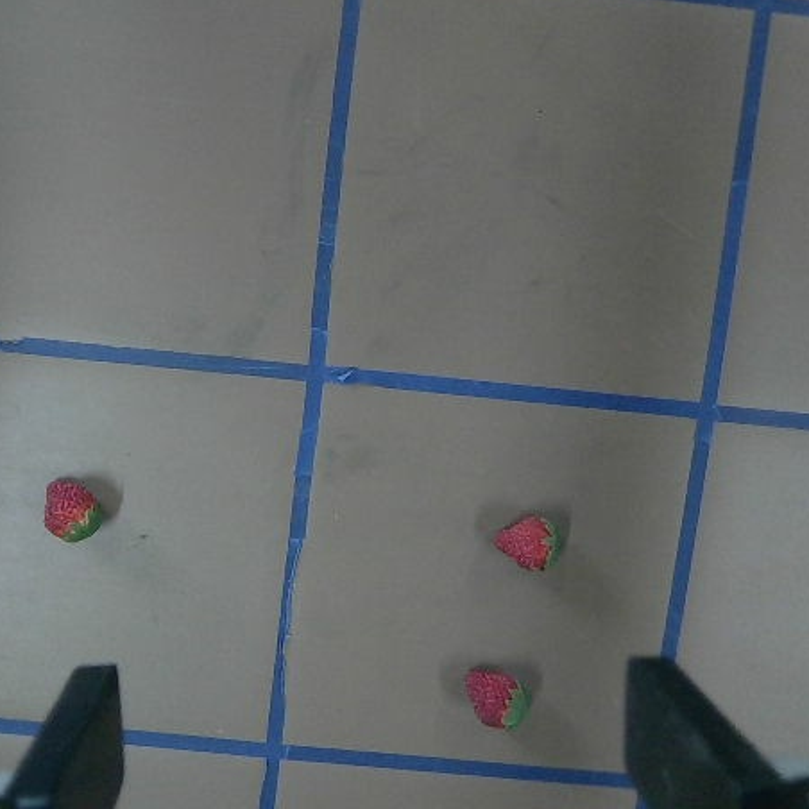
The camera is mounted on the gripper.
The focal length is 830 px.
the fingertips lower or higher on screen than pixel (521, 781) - higher
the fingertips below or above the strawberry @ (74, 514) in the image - below
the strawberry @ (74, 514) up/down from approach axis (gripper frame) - down by 5.0 centimeters
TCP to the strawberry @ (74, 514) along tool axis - 30.8 centimeters
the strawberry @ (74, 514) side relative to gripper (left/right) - left
